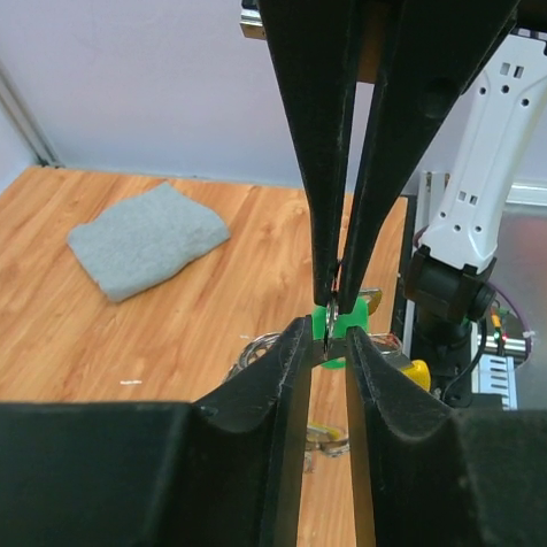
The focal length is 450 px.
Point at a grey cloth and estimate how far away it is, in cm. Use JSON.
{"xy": [145, 237], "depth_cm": 66.2}
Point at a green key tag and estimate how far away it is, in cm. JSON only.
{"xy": [362, 311], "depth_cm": 15.6}
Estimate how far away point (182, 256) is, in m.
0.633
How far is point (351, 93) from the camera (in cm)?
10.2
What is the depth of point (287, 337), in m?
0.123
